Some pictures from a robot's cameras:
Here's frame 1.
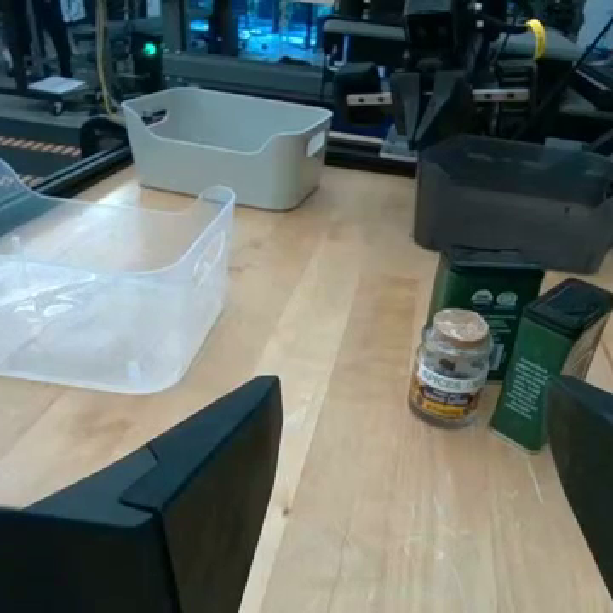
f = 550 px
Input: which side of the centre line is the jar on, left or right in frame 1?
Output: Right
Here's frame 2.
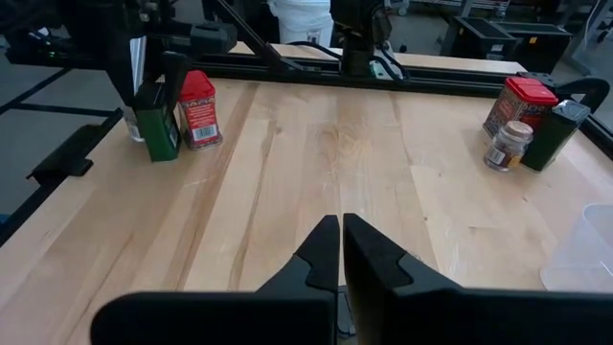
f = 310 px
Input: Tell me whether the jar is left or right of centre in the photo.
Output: Right
